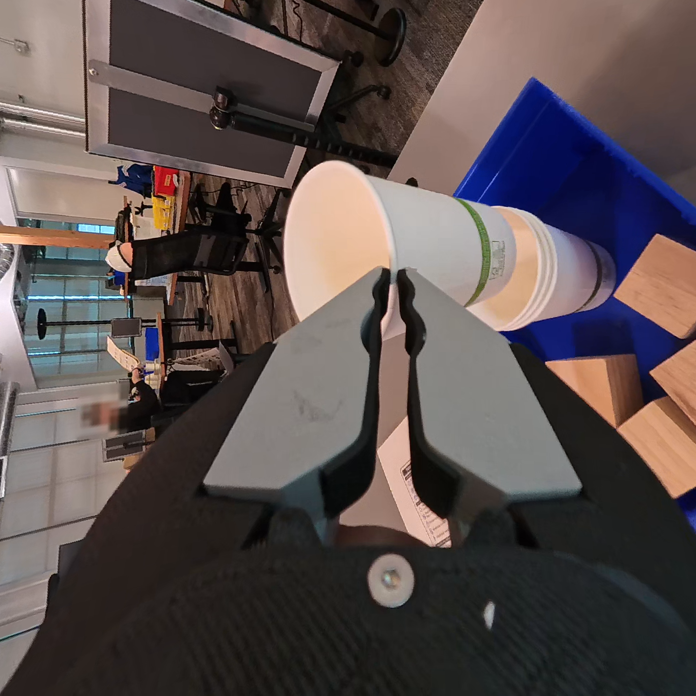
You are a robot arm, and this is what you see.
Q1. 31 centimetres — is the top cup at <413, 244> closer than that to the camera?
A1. yes

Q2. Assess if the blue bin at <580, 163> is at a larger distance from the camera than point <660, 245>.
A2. yes

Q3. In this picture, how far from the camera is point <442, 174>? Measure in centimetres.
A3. 47.8

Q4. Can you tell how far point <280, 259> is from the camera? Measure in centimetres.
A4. 298.9

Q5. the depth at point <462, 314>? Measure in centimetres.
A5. 10.2

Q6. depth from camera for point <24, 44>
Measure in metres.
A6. 5.046

